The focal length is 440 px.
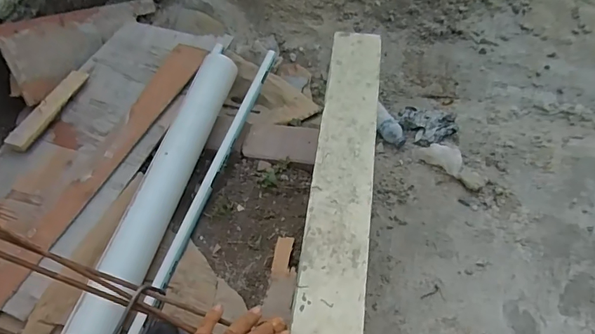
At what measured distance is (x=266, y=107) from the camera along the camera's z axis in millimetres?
1289

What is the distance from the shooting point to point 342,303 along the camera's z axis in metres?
0.582

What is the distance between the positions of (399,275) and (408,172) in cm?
29.2

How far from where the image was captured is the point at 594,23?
5.009 feet

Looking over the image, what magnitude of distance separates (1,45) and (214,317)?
2.979 ft

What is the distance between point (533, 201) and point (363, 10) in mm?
854

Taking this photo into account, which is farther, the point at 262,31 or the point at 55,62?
the point at 262,31

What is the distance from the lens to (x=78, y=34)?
121.7 cm

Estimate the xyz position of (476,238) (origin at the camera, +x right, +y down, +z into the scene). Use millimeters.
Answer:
(439, 176, 1069)

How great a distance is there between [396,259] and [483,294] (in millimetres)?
206

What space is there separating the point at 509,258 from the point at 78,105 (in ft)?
3.677

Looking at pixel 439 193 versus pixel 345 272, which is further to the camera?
pixel 439 193

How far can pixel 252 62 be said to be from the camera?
1.391m

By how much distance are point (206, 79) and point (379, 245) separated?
575 mm

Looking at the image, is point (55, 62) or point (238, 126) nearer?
point (238, 126)

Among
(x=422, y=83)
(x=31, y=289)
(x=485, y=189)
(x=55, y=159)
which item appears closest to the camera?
(x=31, y=289)

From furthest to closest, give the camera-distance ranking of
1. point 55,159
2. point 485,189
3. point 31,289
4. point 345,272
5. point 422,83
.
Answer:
point 422,83 > point 485,189 > point 55,159 > point 31,289 > point 345,272

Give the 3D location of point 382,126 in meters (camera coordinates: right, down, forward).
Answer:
(0.242, -0.115, 1.241)

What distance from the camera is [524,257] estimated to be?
3.409 ft

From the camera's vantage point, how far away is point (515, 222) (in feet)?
3.580

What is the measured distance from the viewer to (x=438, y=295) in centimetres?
100.3

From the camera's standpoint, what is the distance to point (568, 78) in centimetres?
139.8

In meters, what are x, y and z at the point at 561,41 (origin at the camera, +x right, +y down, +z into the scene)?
(0.901, -0.429, 1.490)
